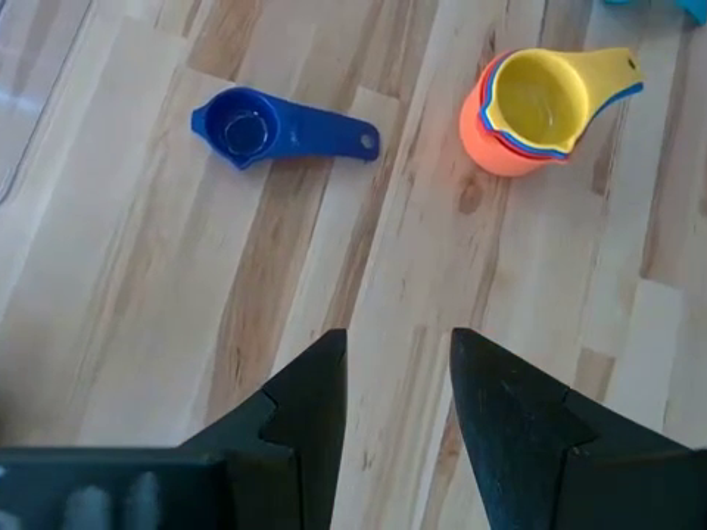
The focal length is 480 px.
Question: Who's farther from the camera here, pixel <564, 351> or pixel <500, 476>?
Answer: Pixel <564, 351>.

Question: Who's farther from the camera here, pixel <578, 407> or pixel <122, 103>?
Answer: Pixel <122, 103>.

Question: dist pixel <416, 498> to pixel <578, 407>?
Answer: 307 millimeters.

